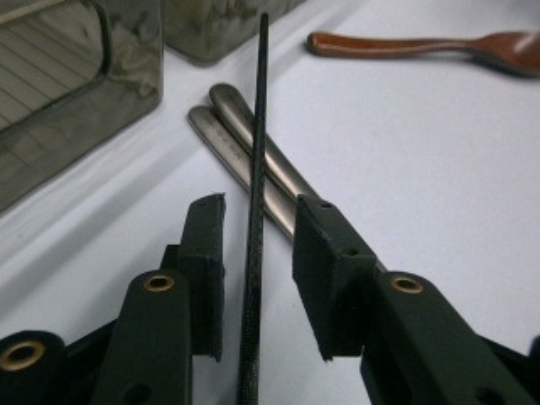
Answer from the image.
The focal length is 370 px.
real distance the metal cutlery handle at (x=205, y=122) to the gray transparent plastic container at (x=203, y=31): 50 millimeters
